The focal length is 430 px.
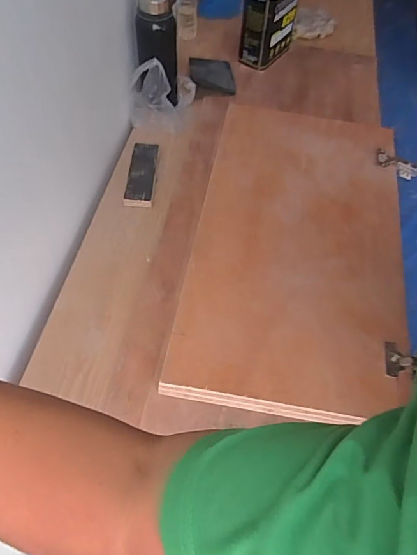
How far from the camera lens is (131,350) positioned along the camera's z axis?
0.698 m

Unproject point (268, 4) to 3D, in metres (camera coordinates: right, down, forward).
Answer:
(0.144, -0.657, 1.020)

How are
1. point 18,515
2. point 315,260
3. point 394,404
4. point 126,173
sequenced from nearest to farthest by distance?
point 18,515 → point 394,404 → point 315,260 → point 126,173

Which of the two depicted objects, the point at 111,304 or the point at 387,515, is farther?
the point at 111,304

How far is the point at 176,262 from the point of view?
81.7 centimetres

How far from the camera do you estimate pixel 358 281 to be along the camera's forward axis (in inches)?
31.05

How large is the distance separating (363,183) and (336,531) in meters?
0.852

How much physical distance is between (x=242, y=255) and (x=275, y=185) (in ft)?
0.660

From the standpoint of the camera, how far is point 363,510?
0.569 ft

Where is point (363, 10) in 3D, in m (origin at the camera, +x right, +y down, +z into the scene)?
(0.518, -0.891, 1.398)

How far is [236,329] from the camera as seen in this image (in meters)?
0.724

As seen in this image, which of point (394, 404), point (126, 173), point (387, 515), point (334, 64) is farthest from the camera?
point (334, 64)

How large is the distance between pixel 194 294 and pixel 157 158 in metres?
0.376

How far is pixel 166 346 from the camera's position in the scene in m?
0.712

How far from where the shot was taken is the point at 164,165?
95.3 centimetres

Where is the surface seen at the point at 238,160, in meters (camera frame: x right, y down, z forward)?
(0.068, -0.261, 0.948)

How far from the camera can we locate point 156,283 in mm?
787

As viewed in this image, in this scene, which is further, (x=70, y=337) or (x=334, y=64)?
(x=334, y=64)

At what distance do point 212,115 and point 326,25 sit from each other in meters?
0.542

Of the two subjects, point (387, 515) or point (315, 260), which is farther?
point (315, 260)

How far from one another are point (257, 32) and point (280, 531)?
1149mm

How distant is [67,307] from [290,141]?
2.024ft

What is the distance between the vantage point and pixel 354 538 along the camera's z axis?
17.0cm
